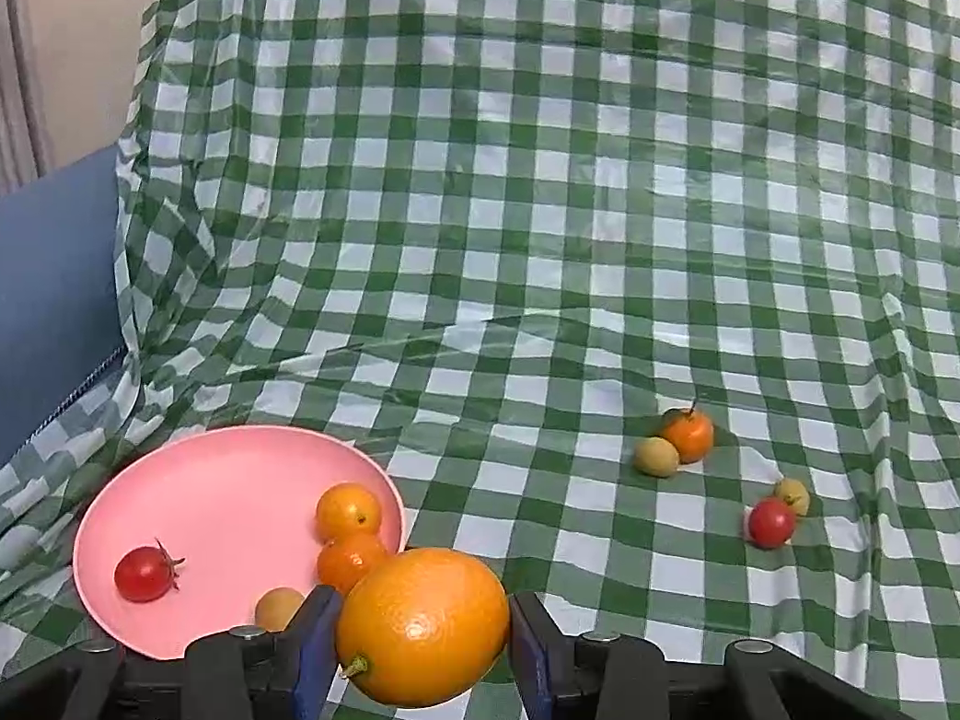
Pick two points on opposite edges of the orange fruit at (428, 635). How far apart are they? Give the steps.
Actual size: about 2.8 cm
Opposite edges: (373, 570), (471, 685)
Size in the image = sqrt((471 - 373)^2 + (685 - 570)^2) = 151 px
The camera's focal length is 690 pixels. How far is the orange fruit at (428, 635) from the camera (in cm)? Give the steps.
Distance from the camera = focal length * actual size / size in the image = 690 * 2.8 / 151 = 12.8 cm
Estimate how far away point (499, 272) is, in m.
0.64
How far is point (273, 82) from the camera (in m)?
0.65
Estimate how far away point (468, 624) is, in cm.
12.1
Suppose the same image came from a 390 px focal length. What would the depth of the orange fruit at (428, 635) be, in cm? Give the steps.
Distance from the camera = focal length * actual size / size in the image = 390 * 2.8 / 151 = 7.2 cm
